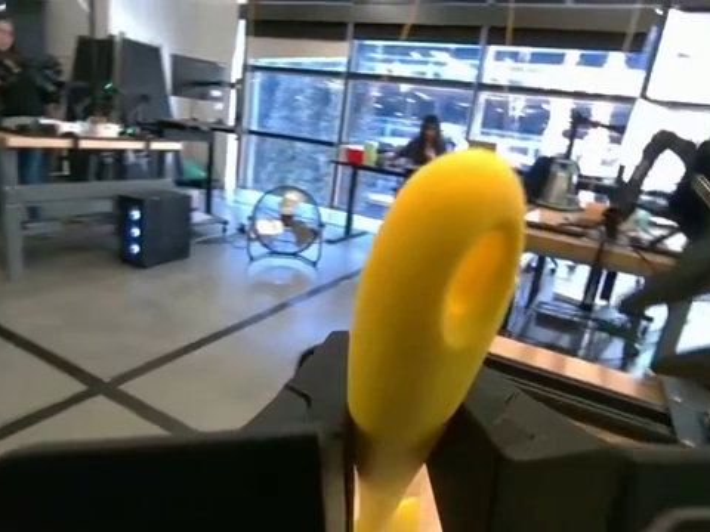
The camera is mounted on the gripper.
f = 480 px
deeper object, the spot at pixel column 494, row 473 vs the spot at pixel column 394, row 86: spot at pixel column 394, row 86
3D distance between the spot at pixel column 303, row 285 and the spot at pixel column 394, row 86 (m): 2.41
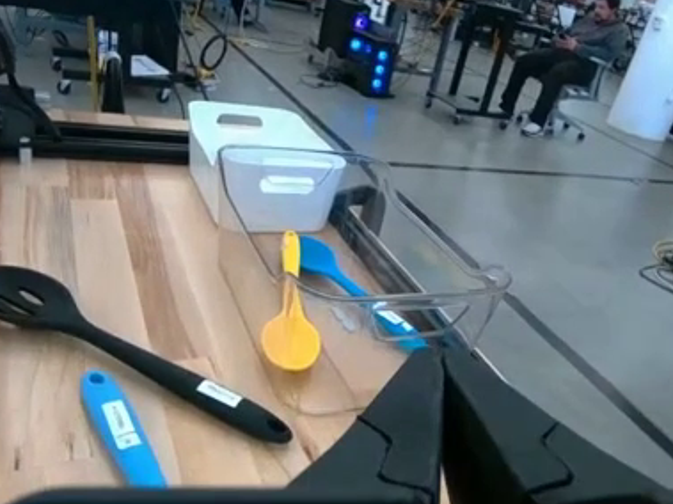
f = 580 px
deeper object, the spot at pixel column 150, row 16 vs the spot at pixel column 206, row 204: spot at pixel column 150, row 16
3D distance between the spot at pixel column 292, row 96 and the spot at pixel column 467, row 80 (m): 1.98
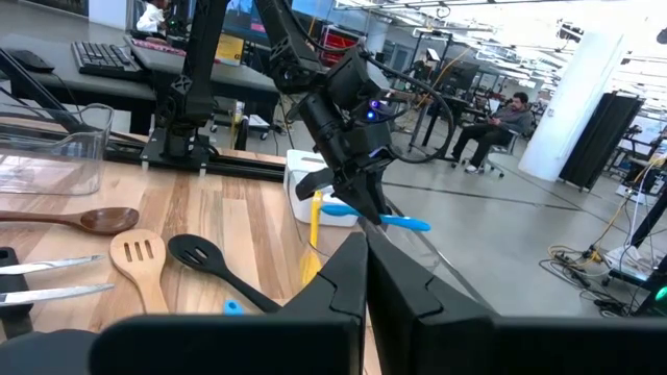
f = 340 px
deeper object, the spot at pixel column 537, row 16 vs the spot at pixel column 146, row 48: spot at pixel column 537, row 16
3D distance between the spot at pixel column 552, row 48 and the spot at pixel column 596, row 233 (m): 3.01
